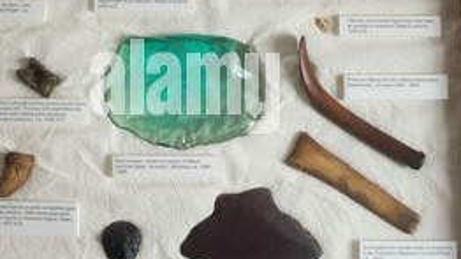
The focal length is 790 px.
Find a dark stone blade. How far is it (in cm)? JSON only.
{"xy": [250, 236], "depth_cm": 56.1}
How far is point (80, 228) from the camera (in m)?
0.566
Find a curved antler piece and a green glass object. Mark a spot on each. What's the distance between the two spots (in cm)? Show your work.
Curved antler piece: at (354, 120), depth ≈ 57.1 cm
Green glass object: at (185, 90), depth ≈ 57.3 cm
Offset in the image plane ≈ 12.4 cm
Depth offset = 57.3 − 57.1 = 0.2 cm
Total distance = √(offset in the image plane² + depth offset²) = √(12.4² + 0.2²) = 12.4 cm
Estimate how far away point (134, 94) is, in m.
0.573
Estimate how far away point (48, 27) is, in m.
0.581
